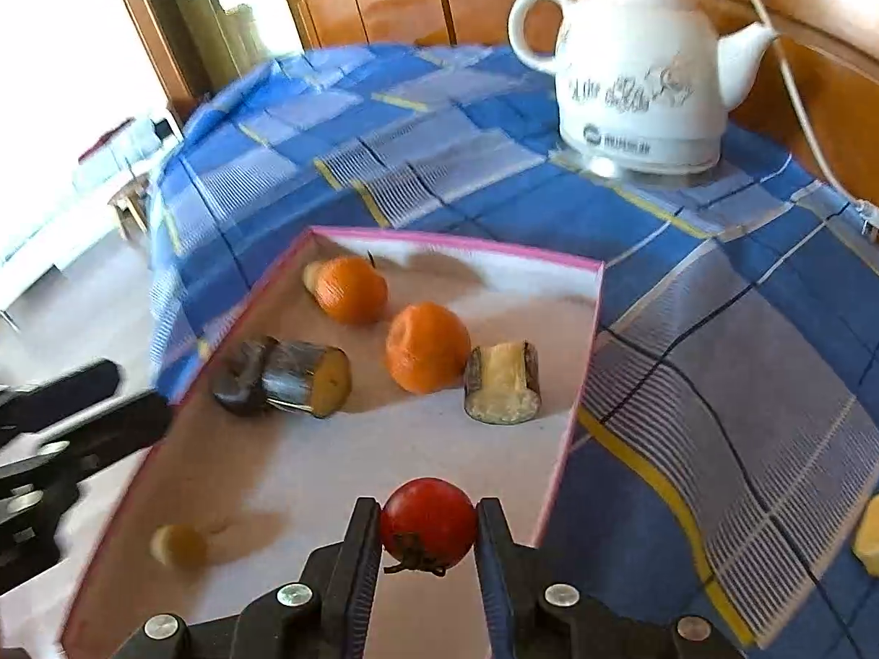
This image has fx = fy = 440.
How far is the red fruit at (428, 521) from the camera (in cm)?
11.8
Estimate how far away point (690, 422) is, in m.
0.168
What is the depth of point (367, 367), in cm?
23.2
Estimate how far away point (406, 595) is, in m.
0.164
